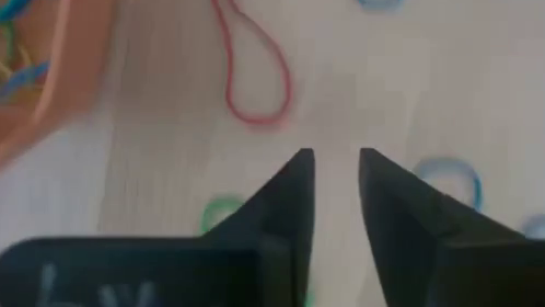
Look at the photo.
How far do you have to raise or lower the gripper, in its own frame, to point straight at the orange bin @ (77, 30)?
Up 3.9 cm
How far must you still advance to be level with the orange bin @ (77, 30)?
2.8 cm
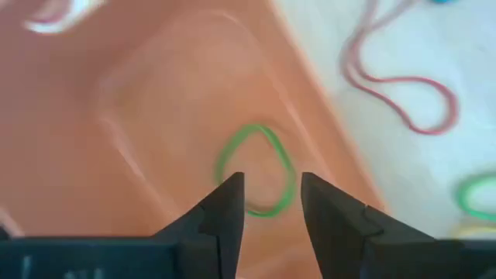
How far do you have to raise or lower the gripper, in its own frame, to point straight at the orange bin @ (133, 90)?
Up 2.8 cm
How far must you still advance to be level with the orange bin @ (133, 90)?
6.8 cm
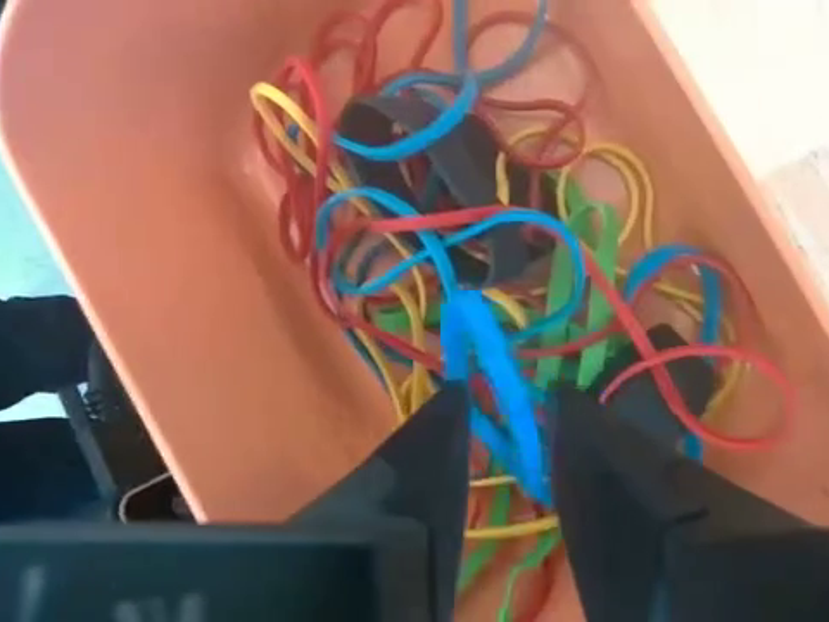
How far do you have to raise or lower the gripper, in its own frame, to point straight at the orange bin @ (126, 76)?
Up 6.1 cm
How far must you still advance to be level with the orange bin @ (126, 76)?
6.1 cm
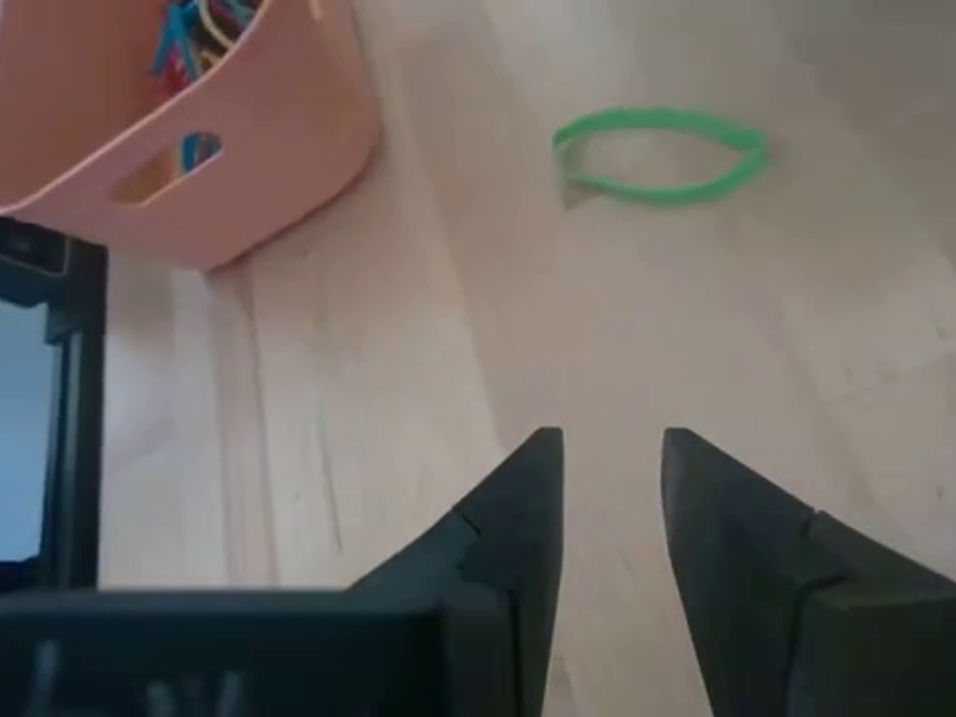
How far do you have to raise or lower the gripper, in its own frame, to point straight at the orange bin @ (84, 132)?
Up 4.8 cm
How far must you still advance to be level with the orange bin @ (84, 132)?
21.0 cm
